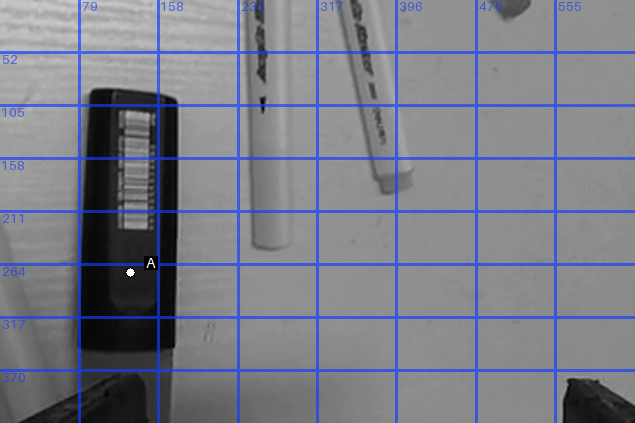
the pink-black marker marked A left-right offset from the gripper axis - left by 2.5 in
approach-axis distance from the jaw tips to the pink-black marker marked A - 2.4 in
